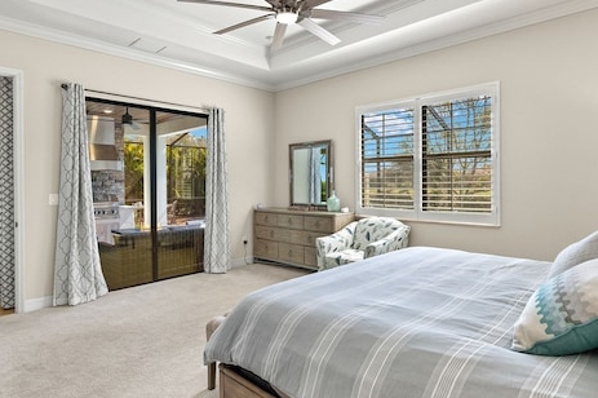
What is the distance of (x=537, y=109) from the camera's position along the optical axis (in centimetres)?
361

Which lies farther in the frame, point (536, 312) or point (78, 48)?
point (78, 48)

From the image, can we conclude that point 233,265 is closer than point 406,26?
No

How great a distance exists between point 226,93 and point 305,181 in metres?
1.80

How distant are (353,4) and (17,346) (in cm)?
443

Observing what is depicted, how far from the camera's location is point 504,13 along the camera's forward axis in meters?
3.55

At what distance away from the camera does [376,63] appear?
4880mm

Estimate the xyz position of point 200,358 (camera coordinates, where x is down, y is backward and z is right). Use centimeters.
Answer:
(120, -288, -73)

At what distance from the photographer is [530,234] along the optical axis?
3714 mm

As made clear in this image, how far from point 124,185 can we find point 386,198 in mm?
3377

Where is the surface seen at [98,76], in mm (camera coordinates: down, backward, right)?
(-1446, -4438, -2356)

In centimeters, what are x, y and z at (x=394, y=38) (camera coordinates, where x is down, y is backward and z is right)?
(-183, -416, 109)

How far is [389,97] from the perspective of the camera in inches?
188

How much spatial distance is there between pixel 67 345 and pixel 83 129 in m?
2.33

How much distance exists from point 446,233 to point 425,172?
2.50ft

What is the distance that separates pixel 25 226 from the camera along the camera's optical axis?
399 cm

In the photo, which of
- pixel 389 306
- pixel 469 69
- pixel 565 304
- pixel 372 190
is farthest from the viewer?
pixel 372 190

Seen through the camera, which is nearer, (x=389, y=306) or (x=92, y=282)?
(x=389, y=306)

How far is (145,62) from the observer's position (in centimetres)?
480

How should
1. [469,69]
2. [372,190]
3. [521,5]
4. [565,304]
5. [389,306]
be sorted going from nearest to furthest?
1. [565,304]
2. [389,306]
3. [521,5]
4. [469,69]
5. [372,190]

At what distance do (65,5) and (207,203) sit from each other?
9.33ft

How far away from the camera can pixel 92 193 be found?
4421 mm

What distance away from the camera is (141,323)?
3.58 m
